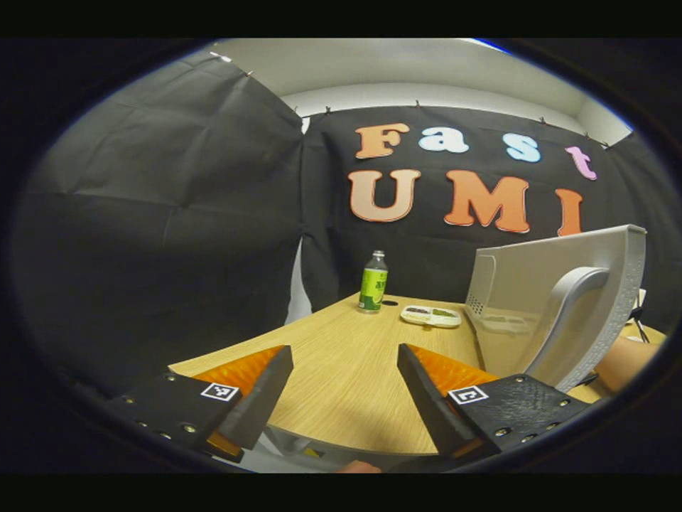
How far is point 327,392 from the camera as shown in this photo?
221 mm

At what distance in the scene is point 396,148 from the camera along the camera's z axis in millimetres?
1004

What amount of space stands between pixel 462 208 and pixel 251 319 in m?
1.064

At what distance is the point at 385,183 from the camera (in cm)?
100.1

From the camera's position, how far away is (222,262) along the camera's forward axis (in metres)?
0.764

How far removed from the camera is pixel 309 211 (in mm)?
1181

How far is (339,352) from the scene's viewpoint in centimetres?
34.2

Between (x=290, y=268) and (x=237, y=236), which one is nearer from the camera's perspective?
(x=237, y=236)

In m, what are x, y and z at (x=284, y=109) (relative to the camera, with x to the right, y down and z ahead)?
(-0.359, -1.061, 1.141)

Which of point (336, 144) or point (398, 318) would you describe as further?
point (336, 144)

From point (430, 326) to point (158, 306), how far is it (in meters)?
0.806

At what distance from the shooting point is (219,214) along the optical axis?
2.414ft

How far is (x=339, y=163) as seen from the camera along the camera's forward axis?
1.143m

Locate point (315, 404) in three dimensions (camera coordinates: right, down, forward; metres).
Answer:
(-0.028, 0.180, 0.195)

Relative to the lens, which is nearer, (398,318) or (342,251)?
(398,318)

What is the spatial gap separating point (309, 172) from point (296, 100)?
3.546 feet

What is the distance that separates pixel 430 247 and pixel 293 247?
2.166ft
